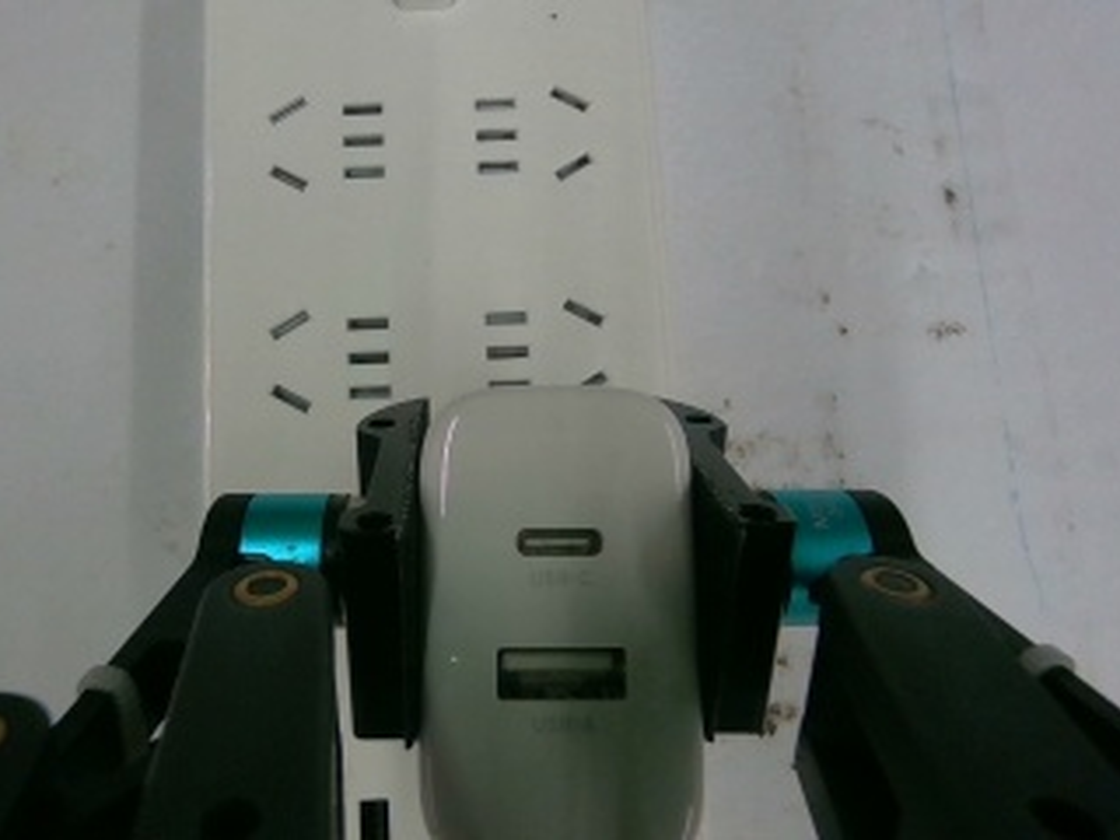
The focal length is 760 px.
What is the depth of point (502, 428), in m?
0.087
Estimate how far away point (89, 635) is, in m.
0.159
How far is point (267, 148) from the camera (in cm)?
14.4
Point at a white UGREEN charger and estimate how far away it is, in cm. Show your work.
Location: (561, 736)
Edge pixels: (428, 614), (691, 614)
Size in pixels = 691 - 428 = 263 px
True size ≈ 2.8 cm
Depth = focal length · true size / size in pixels = 760 · 2.8 / 263 = 8.1 cm
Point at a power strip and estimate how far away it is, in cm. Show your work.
Location: (435, 271)
Edge pixels: (211, 246), (659, 246)
Size in pixels = 659 - 211 = 448 px
True size ≈ 8.3 cm
Depth = focal length · true size / size in pixels = 760 · 8.3 / 448 = 14.1 cm
